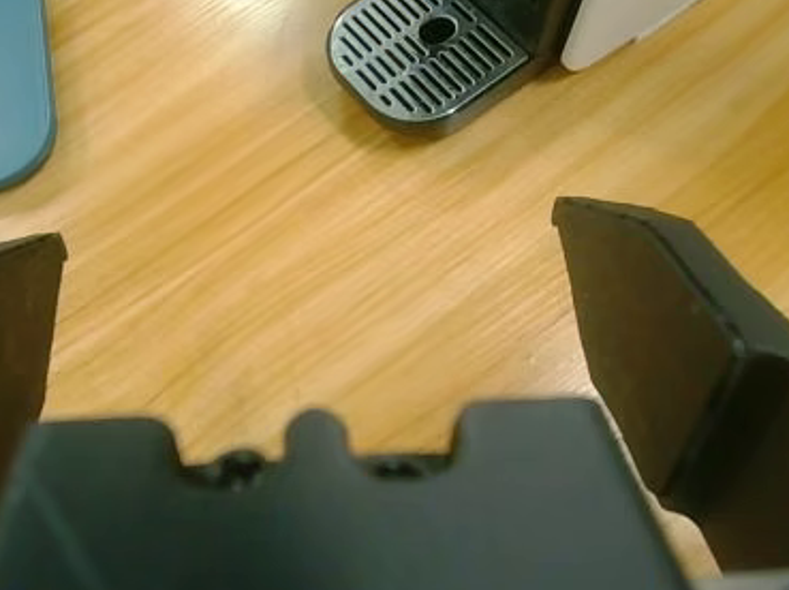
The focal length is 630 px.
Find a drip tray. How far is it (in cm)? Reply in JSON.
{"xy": [415, 50], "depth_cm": 31.1}
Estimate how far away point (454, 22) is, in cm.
31.3
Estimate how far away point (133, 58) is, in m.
0.361
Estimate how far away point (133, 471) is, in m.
0.054
